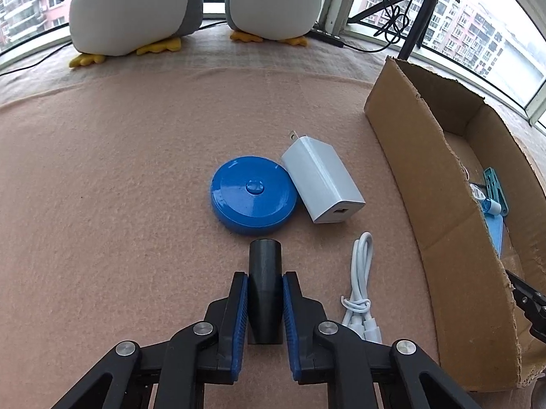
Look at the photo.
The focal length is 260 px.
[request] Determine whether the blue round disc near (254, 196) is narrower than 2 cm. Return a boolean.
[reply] false
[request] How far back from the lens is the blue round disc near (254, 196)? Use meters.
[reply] 0.137 m
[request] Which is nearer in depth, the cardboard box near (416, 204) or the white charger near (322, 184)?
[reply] the white charger
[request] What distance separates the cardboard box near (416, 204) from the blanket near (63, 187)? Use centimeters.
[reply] 24.3 cm
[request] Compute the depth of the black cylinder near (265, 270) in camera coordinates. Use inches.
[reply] 4.6 in
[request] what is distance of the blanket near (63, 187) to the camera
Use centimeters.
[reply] 13.5 cm
